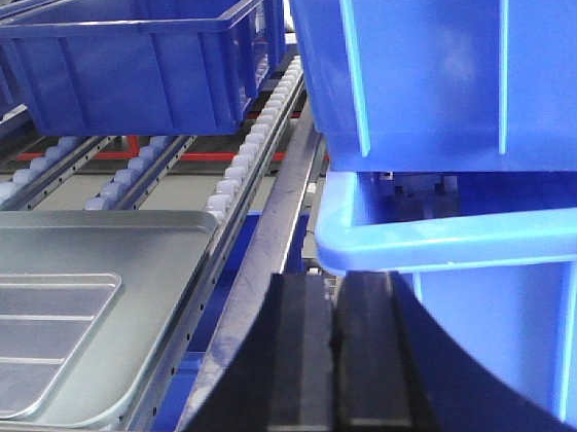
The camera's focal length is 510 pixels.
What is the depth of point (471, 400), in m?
0.068
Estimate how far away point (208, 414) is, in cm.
6.7
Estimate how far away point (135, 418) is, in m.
0.332
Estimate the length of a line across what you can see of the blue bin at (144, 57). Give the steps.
True span: about 45.6 cm
Endpoints: (8, 61), (282, 53)
Span in pixels = sqrt((282 - 8)^2 + (61 - 53)^2) = 274 px
